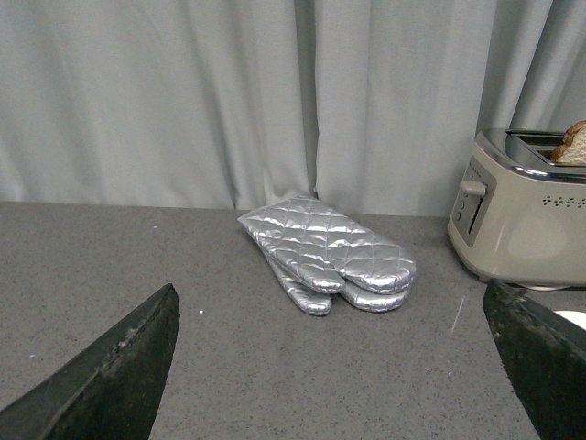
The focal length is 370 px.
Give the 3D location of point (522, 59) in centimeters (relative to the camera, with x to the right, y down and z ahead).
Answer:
(34.3, -24.8, 54.0)

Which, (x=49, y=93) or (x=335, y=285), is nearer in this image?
(x=335, y=285)

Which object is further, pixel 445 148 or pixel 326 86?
pixel 445 148

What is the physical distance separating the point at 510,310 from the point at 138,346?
0.085 meters

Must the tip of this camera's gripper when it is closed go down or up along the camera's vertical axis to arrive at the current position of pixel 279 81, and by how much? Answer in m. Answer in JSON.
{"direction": "up", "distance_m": 0.236}

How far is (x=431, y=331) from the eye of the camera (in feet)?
1.504

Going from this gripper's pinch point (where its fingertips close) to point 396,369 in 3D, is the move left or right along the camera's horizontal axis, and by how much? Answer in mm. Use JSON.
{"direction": "right", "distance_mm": 106}

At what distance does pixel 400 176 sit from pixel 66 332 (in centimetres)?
55.6

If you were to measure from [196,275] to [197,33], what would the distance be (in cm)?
35.5

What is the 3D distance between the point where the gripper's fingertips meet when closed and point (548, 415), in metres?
0.055

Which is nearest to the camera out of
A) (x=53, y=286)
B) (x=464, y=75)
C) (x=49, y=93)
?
(x=53, y=286)

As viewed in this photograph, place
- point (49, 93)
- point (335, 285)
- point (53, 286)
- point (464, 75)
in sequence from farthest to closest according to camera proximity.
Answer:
point (49, 93), point (464, 75), point (53, 286), point (335, 285)

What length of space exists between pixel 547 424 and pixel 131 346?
89mm

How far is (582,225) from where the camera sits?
45.3 cm

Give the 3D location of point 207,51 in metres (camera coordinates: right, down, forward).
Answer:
(-0.128, -0.261, 0.546)

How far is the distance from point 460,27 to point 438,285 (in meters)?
0.367

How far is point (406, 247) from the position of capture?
609 mm

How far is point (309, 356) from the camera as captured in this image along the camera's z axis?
1.387 ft

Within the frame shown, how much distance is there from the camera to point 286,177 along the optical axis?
2.141 ft

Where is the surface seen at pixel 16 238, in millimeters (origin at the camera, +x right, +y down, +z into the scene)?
(-457, 22, 598)

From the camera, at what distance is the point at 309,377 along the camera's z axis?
1.310 feet

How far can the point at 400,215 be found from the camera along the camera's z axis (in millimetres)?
693

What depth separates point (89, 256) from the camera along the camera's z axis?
1.851ft

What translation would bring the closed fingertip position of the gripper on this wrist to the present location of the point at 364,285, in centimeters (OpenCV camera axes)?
(8.4, 6.0, 37.8)

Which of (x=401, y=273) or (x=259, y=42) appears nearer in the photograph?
(x=401, y=273)

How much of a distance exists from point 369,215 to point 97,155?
19.85 inches

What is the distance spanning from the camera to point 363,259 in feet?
1.682
